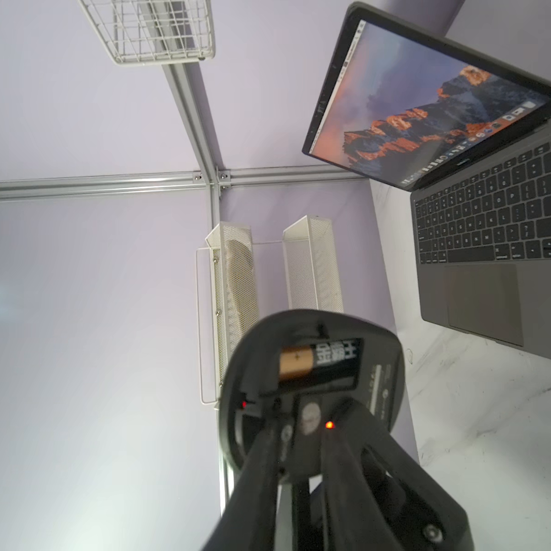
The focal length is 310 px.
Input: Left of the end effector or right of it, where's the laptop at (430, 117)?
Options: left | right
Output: right
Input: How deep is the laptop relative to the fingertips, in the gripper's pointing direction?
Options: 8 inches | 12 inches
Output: 12 inches
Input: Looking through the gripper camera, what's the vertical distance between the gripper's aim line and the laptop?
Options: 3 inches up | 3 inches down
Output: 3 inches up
